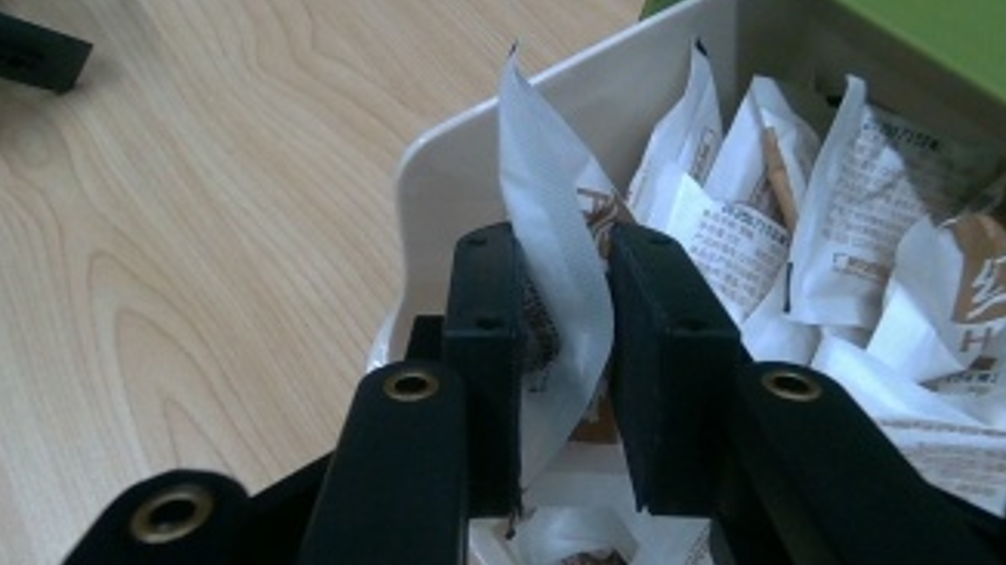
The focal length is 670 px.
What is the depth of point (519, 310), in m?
0.084
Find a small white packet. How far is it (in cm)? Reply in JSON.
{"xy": [899, 174], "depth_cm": 14.1}
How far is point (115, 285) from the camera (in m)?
0.229
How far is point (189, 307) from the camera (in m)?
0.225
